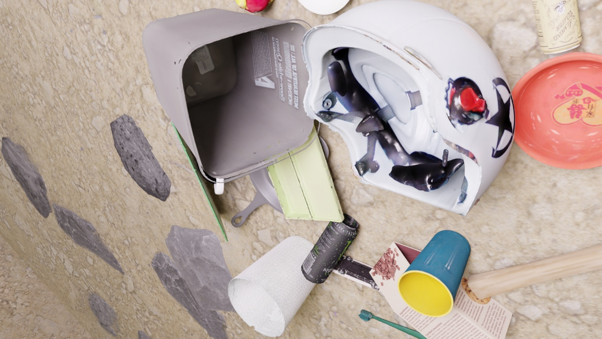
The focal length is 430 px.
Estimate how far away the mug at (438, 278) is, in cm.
63.1
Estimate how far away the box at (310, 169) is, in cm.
73.9
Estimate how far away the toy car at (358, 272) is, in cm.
79.9
